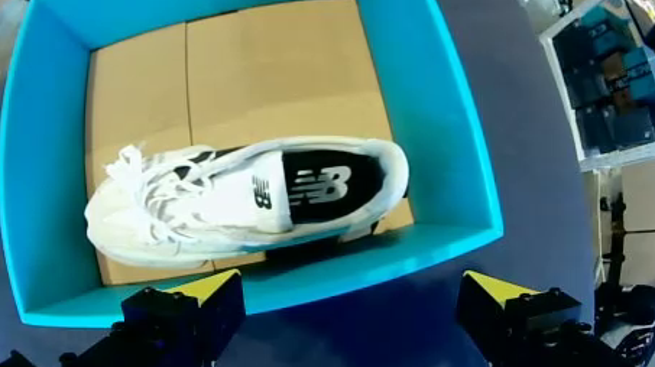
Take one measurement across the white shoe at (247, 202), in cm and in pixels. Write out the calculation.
Real size ≈ 7.1 cm
Opposite edges: (244, 146), (250, 252)
Size in the image = √((250 - 244)² + (252 - 146)²) = 106 px
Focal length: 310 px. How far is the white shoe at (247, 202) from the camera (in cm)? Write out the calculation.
Distance from the camera = focal length · real size / size in the image = 310 · 7.1 / 106 = 20.8 cm
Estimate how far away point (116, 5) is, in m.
0.213
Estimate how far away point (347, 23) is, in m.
0.335
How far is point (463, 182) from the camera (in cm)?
21.3
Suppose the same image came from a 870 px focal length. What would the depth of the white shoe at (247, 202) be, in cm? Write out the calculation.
Distance from the camera = focal length · real size / size in the image = 870 · 7.1 / 106 = 58.3 cm
